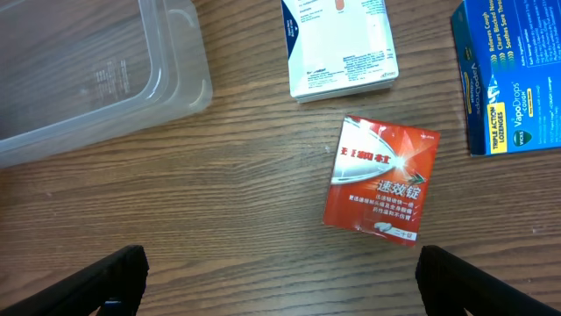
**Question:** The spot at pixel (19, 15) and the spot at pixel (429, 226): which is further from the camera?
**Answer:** The spot at pixel (19, 15)

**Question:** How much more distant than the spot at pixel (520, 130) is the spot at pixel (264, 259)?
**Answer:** About 0.079m

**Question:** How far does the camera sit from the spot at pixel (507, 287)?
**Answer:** About 0.064m

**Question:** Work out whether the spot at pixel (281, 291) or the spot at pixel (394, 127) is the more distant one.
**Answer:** The spot at pixel (281, 291)

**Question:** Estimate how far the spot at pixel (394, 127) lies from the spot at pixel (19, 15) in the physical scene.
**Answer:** About 0.433m

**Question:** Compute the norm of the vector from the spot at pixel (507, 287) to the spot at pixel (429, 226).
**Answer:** About 0.186m

